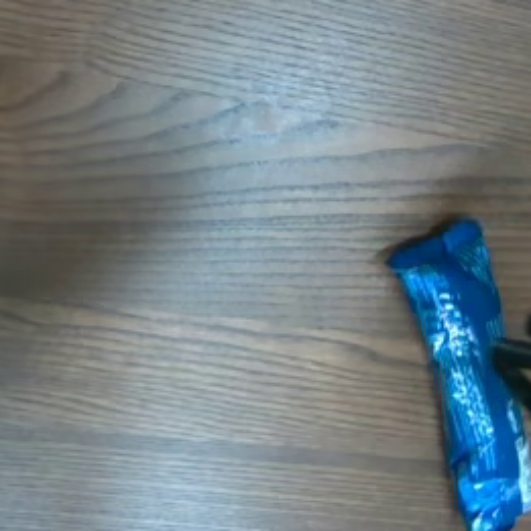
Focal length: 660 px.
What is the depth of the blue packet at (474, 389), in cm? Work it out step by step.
Actual size ≈ 17.9 cm
Edge pixels: (433, 239), (512, 526)
Size in the image = √((512 − 433)² + (526 − 239)²) = 298 px
Depth = focal length × actual size ÷ size in the image = 660 × 17.9 ÷ 298 = 39.6 cm
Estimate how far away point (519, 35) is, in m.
0.38
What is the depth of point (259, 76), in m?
0.36
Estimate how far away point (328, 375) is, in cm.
38.8
